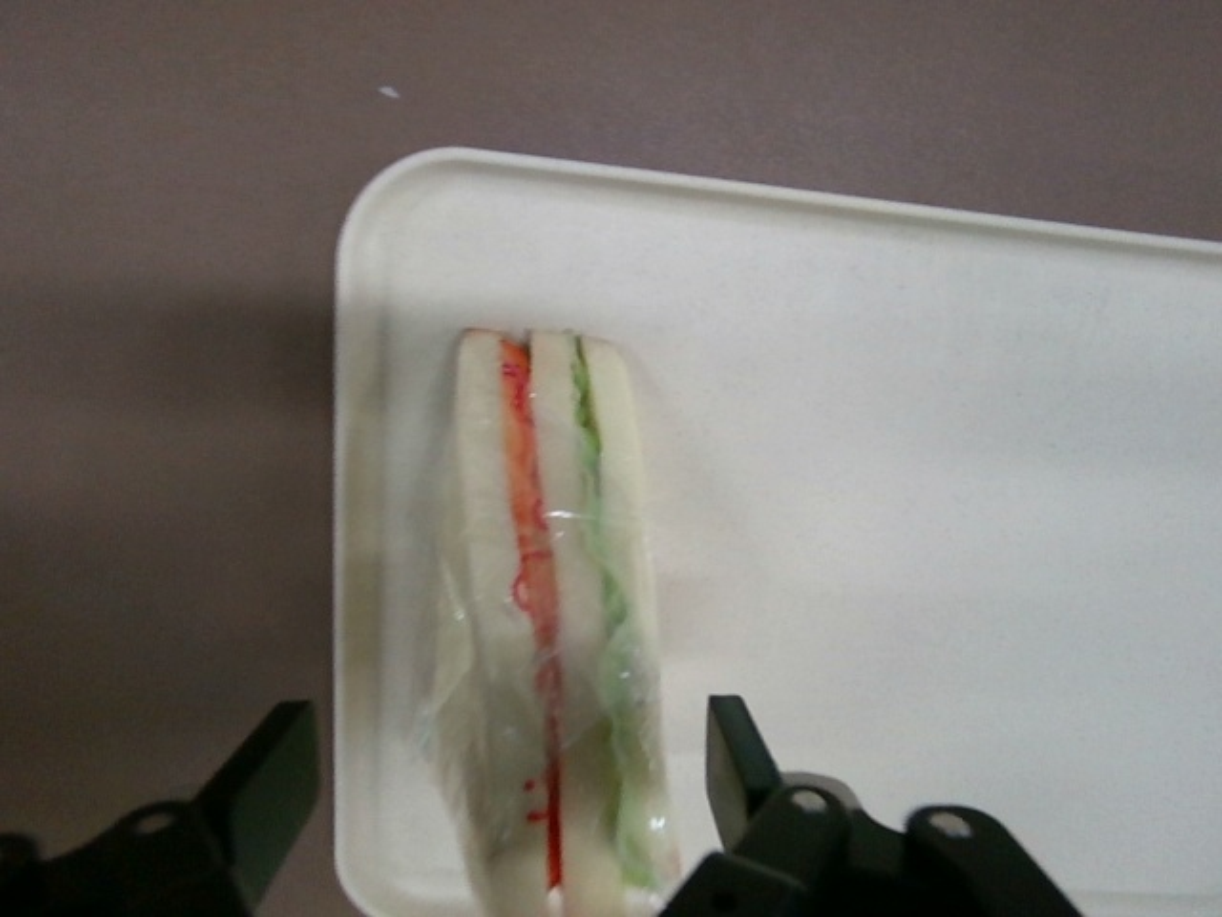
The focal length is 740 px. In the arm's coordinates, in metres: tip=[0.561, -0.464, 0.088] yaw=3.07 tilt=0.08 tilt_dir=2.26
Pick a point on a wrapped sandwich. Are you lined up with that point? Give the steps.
Wrapped sandwich: at (556, 610)
Spot straight below the gripper: (561, 687)
Error right in the image ≈ -0.001 m
Error up in the image ≈ 0.015 m
Image right, in the arm's axes = (cos(yaw), sin(yaw)) = (cos(3.07), sin(3.07)) = (-0.997, 0.072)
Image up, in the arm's axes = (-sin(yaw), cos(yaw)) = (-0.072, -0.997)
Move = error right · image right + error up · image up = -0.001 · (-0.997, 0.072) + 0.015 · (-0.072, -0.997) = (0.000, -0.015) m
Goal = tip + move = (0.561, -0.464) + (0.000, -0.015) = (0.561, -0.479) m
Length of the move = √(0.000² + (-0.015)²) = 0.015 m
Lined up (within 0.02 m)? 0.015 < 0.02, so yes
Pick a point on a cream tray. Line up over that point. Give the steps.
Cream tray: at (915, 478)
Spot straight below the gripper: (561, 687)
Error right in the image ≈ 0.118 m
Error up in the image ≈ 0.028 m
Image right, in the arm's axes = (cos(yaw), sin(yaw)) = (cos(3.07), sin(3.07)) = (-0.997, 0.072)
Image up, in the arm's axes = (-sin(yaw), cos(yaw)) = (-0.072, -0.997)
Move = error right · image right + error up · image up = 0.118 · (-0.997, 0.072) + 0.028 · (-0.072, -0.997) = (-0.120, -0.019) m
Goal = tip + move = (0.561, -0.464) + (-0.120, -0.019) = (0.441, -0.483) m
Length of the move = √((-0.120)² + (-0.019)²) = 0.121 m
Lined up to begin with (within 0.02 m)? 0.121 ≥ 0.02, so no
